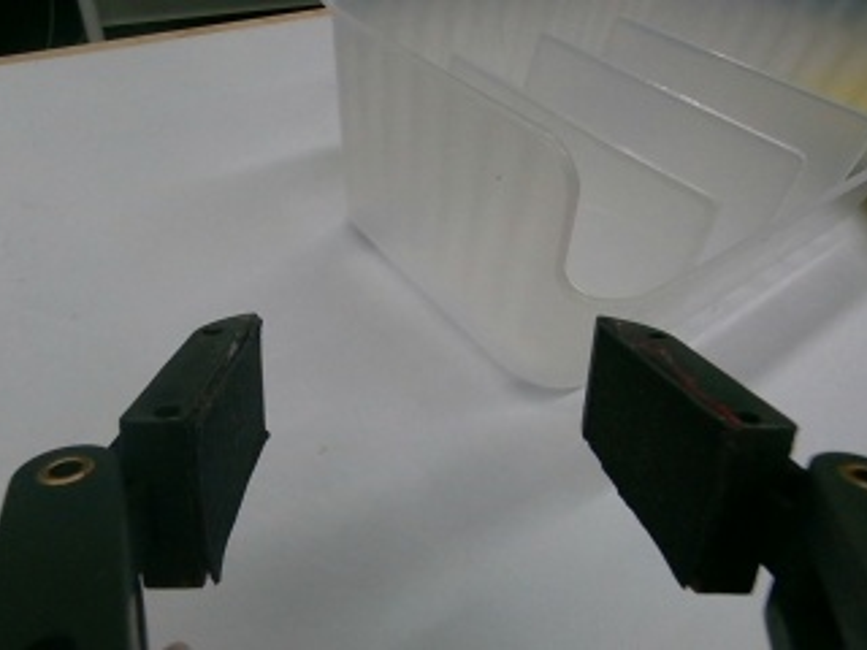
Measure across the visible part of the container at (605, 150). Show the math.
Actual span ~ 20.8 cm
Opposite edges: (350, 193), (865, 193)
Span in the image = 865 - 350 = 515 px
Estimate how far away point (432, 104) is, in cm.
16.9
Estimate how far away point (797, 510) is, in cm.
6.6
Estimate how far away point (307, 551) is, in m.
0.16
